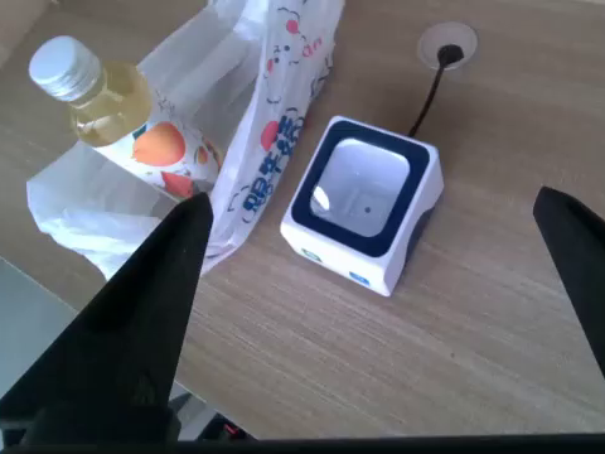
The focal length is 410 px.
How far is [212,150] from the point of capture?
41.2 cm

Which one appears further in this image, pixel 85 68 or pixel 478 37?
pixel 478 37

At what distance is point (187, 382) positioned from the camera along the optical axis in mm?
368

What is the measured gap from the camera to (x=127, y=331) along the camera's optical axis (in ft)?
0.262

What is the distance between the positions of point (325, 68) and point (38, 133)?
380 millimetres

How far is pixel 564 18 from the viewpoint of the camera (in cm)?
39.3

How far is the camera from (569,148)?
1.128 feet

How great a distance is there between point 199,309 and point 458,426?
24.0 centimetres

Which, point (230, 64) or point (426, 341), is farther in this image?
point (230, 64)

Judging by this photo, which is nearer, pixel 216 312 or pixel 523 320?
pixel 523 320

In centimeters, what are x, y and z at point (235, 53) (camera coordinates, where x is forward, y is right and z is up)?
(46.9, -7.4, 19.5)

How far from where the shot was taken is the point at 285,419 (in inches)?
13.07

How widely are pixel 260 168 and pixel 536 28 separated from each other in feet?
1.037

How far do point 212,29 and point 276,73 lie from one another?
0.165 metres

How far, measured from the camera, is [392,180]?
12.18 inches

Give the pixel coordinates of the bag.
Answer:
(208,139)

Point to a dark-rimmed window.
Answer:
(364, 201)

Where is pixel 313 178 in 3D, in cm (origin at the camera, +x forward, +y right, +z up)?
(33.4, 1.0, 3.9)

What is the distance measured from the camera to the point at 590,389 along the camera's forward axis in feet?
0.903
